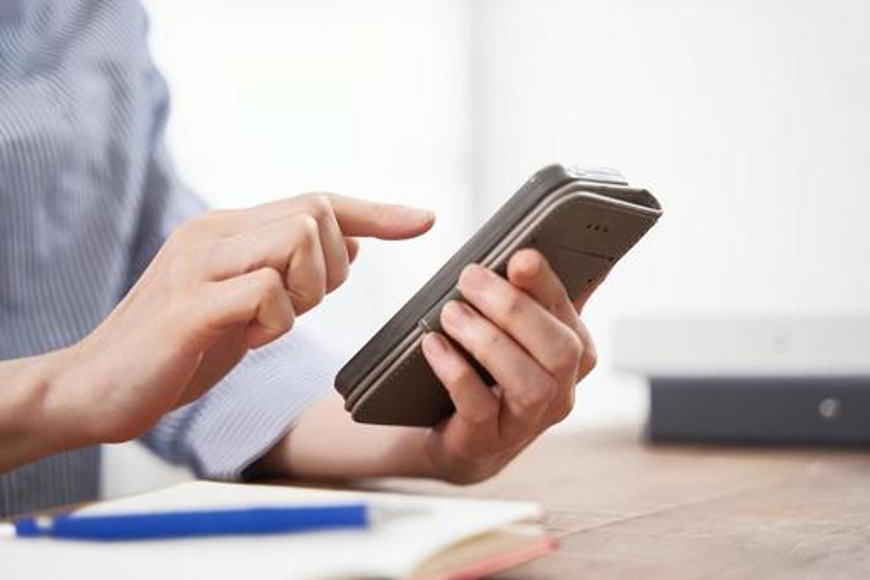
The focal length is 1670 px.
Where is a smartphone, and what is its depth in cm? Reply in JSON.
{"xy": [524, 220], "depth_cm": 62.1}
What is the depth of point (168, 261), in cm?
66.4
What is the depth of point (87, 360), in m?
0.66
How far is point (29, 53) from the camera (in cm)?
86.8
